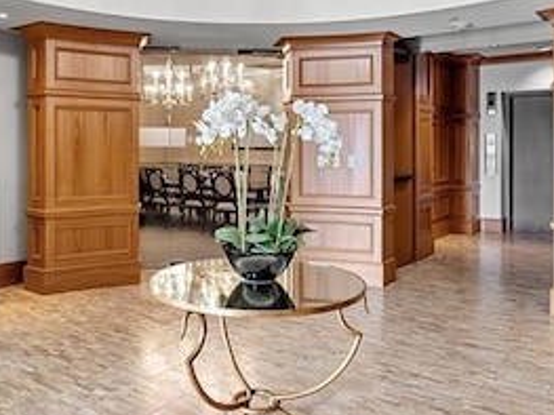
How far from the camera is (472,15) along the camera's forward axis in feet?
17.9

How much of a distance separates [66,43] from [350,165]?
3.23 m

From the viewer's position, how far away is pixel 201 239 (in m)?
9.68

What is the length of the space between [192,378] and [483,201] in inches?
364

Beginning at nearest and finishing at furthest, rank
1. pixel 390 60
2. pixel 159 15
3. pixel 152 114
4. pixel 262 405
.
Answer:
pixel 262 405, pixel 159 15, pixel 390 60, pixel 152 114

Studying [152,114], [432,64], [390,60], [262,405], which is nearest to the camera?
[262,405]

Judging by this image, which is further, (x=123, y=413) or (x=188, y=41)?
(x=188, y=41)

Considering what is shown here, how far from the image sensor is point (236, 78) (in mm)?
10767

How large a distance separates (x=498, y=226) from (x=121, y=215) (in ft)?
23.4

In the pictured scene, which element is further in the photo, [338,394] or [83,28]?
[83,28]

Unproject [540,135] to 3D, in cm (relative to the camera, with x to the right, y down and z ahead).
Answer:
(465, -132, 1103)

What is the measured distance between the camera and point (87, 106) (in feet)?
19.4

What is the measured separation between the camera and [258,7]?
5608mm

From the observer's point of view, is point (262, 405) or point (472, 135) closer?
point (262, 405)

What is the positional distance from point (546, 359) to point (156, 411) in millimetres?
2717

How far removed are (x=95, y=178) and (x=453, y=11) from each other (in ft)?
12.4

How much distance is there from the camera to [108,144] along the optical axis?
6105 millimetres

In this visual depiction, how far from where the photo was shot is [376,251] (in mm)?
6527

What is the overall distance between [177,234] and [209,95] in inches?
115

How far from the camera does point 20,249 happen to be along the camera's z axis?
20.6 feet

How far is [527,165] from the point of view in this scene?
11102mm

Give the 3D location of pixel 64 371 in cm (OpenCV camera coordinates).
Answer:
(-138, 105, 387)

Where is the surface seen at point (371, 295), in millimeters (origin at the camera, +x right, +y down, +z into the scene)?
(913, 853, 6145)
